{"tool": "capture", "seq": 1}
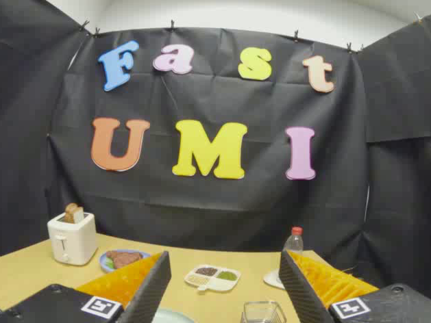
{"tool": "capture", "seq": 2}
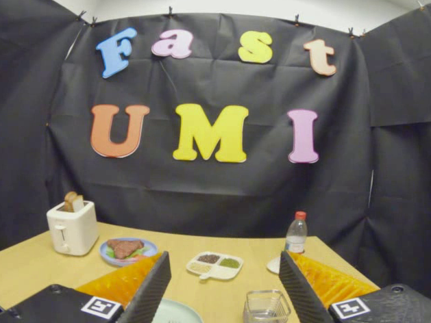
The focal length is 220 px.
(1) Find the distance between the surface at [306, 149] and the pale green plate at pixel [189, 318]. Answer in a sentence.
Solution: The 3D distance between the surface at [306, 149] and the pale green plate at pixel [189, 318] comes to 98.2 centimetres.
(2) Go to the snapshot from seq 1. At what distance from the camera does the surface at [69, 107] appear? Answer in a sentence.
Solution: The camera sees the surface at [69, 107] at a depth of 109.9 centimetres.
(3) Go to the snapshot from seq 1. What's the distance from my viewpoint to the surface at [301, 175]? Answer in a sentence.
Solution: Judging by eye, the surface at [301, 175] is 106.4 centimetres from the camera.
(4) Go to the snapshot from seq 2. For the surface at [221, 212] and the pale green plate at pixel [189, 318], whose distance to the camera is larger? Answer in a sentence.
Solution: Of the surface at [221, 212] and the pale green plate at pixel [189, 318], the one farther from the camera is the surface at [221, 212].
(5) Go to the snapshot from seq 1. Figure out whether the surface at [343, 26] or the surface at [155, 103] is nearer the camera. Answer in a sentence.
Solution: Of the surface at [155, 103] and the surface at [343, 26], nearest the camera position is the surface at [155, 103].
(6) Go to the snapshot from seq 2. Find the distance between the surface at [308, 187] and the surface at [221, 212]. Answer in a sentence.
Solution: distance from the surface at [308, 187] to the surface at [221, 212] is roughly 45.9 centimetres
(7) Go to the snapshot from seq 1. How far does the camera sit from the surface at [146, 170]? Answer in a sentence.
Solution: The z-distance from the camera to the surface at [146, 170] is 106.7 centimetres.
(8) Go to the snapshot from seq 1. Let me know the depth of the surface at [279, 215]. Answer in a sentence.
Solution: Relative to the camera, the surface at [279, 215] sits at a depth of 103.4 centimetres.
